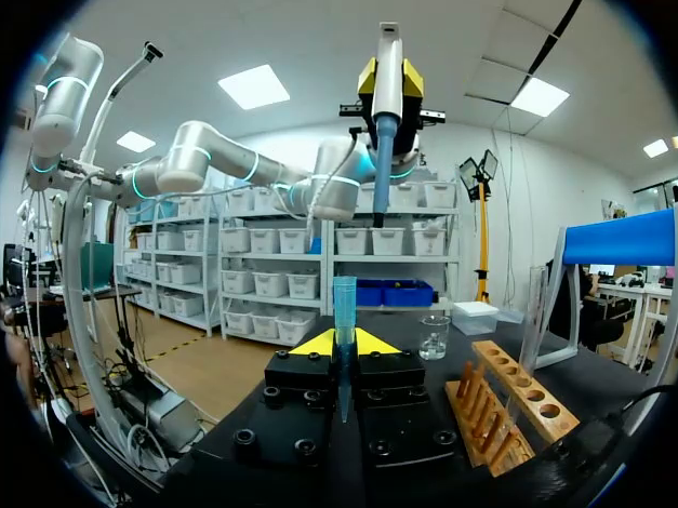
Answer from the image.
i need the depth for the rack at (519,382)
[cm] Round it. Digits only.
15
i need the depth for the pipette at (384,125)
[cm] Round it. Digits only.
15
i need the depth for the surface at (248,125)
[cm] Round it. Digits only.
255
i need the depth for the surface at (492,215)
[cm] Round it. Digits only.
218
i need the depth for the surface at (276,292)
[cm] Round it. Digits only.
210
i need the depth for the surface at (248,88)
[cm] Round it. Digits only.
171
